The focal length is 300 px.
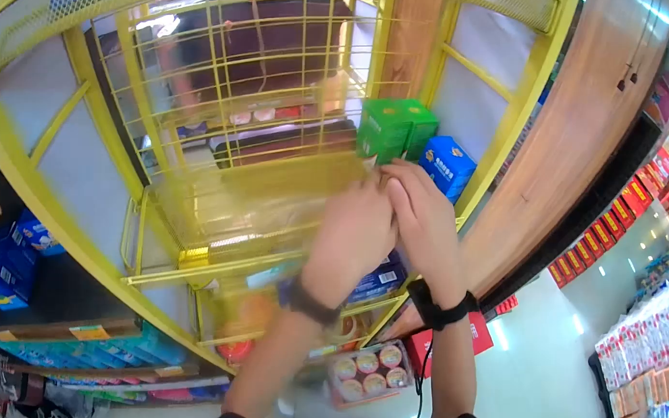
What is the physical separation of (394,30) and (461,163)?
0.32 m

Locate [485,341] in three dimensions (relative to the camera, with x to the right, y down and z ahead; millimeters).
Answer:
(687, 592, 1113)

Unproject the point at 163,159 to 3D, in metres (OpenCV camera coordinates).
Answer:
(-0.361, -0.108, 0.545)

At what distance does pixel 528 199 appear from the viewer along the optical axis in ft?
1.57

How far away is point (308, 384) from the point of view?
1175mm

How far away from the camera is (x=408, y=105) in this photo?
422 mm

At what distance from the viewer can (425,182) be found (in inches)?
13.40

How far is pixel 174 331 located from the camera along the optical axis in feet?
1.42

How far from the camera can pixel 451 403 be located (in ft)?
1.06

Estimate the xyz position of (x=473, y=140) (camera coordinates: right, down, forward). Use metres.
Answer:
(0.187, -0.092, 0.360)

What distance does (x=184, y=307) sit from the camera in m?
0.56

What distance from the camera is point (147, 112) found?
17.88 inches

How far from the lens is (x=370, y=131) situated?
16.64 inches
